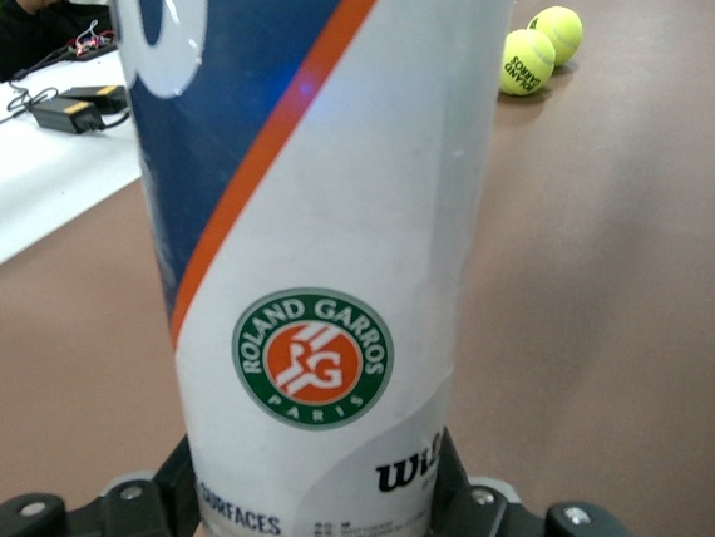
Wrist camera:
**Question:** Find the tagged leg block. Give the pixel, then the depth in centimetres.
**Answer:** Not in frame.

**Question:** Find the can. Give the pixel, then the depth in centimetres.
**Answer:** (311, 291), 7.7 cm

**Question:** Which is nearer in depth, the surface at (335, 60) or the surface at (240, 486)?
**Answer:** surface at (335, 60)

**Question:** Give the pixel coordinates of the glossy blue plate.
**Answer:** No glossy blue plate visible.

